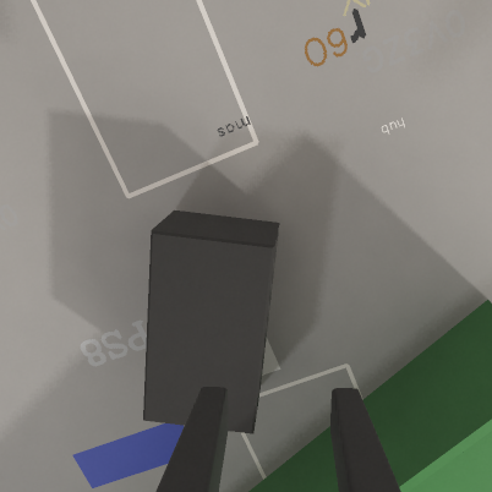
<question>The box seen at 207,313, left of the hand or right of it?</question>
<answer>left</answer>
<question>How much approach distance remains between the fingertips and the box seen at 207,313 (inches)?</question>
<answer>about 2.1 in</answer>
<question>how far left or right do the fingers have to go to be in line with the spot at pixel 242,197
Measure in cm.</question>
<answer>1.3 cm left</answer>
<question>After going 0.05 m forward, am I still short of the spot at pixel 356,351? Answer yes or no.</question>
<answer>yes</answer>
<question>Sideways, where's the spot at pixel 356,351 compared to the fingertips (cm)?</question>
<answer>2.9 cm right</answer>
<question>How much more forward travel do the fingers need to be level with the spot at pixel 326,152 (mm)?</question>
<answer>about 88 mm</answer>
